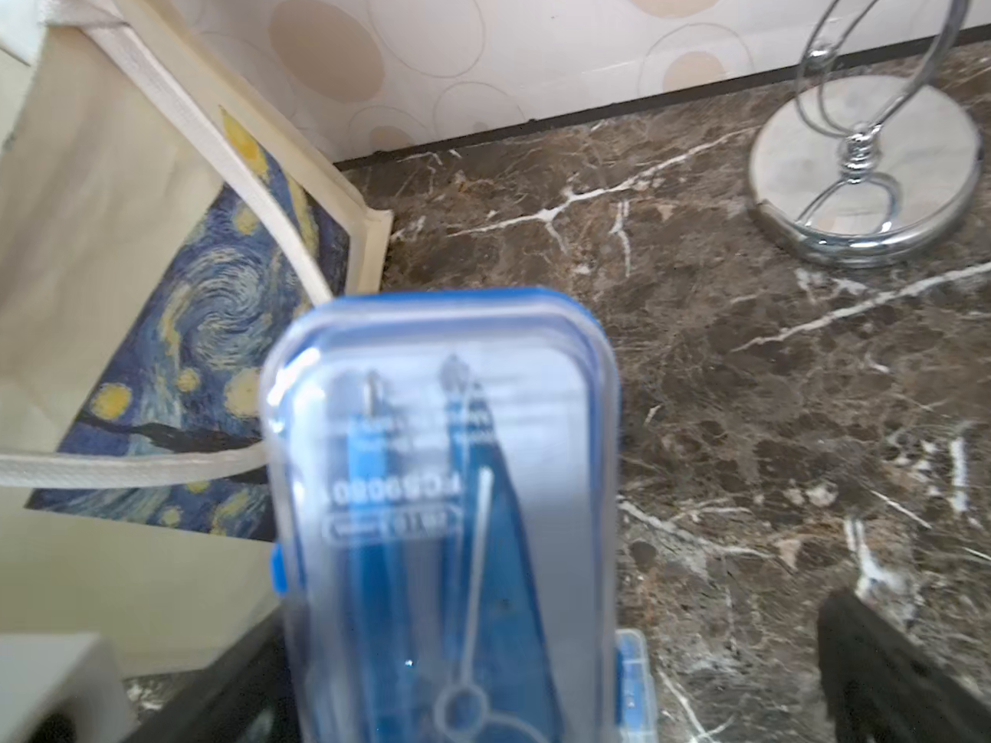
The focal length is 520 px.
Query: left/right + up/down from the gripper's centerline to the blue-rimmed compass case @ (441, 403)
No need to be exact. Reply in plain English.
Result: Needs 17 mm left and 49 mm up to point at the blue-rimmed compass case.
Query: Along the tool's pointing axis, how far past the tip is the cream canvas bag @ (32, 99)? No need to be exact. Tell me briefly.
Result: 147 mm in the pointing direction.
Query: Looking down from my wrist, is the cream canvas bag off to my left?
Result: yes
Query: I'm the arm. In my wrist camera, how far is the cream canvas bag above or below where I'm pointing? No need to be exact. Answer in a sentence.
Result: I'd say 74 mm up.
